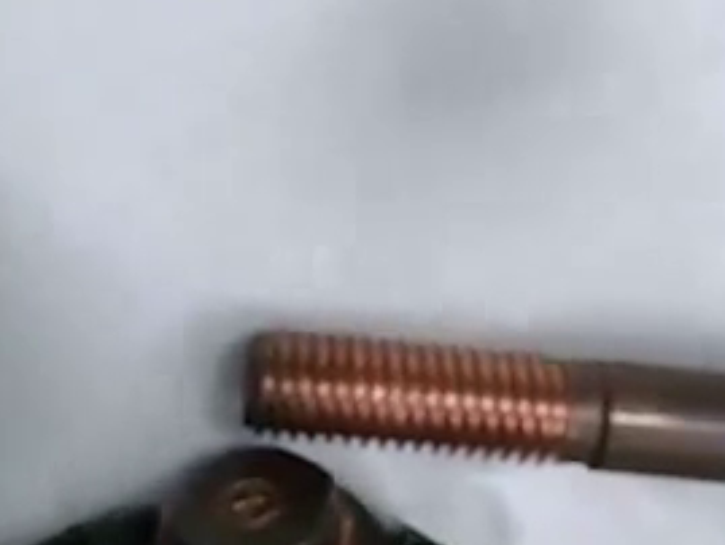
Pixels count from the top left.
Note to self: check how much farther point x=688, y=354 is from the camera than point x=238, y=39. I need it in millimetres. About 25 millimetres.
Give the depth of point x=165, y=174 relative to the camera. I need it in millimetres. About 112 millimetres.
Estimate how far from the lens point x=206, y=441 is. I need it in millimetres. About 128 millimetres.
depth of point x=128, y=416
I need it in millimetres. About 124 millimetres.
please estimate depth for point x=470, y=252
I need it in millimetres. About 122 millimetres.
What's the camera's distance to point x=303, y=365 (millimetres)? About 118 millimetres.
dist point x=165, y=174 to point x=688, y=354 (millimetres)? About 59 millimetres.
